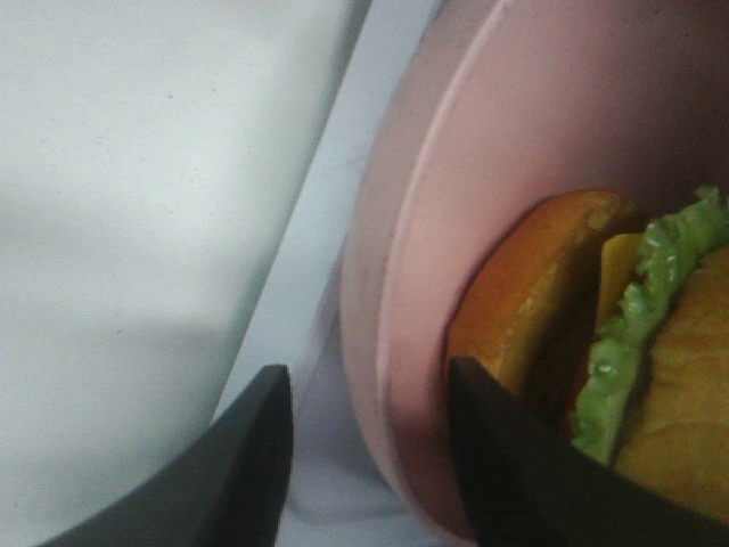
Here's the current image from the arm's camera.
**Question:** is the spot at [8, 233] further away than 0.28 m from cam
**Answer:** No.

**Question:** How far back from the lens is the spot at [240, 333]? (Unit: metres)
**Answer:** Roughly 0.19 m.

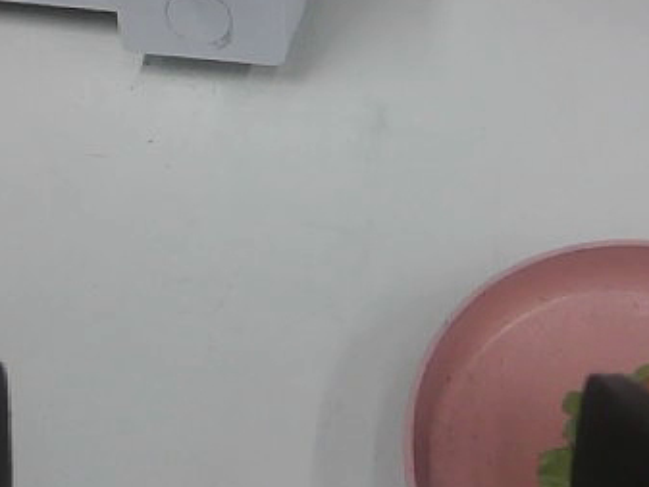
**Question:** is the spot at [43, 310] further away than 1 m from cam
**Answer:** No.

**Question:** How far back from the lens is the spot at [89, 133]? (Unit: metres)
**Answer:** Roughly 0.50 m.

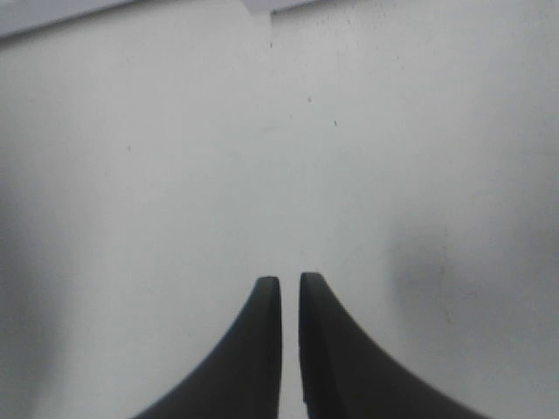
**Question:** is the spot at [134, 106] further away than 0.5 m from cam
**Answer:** No.

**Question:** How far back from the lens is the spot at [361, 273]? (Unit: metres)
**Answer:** Roughly 0.21 m.

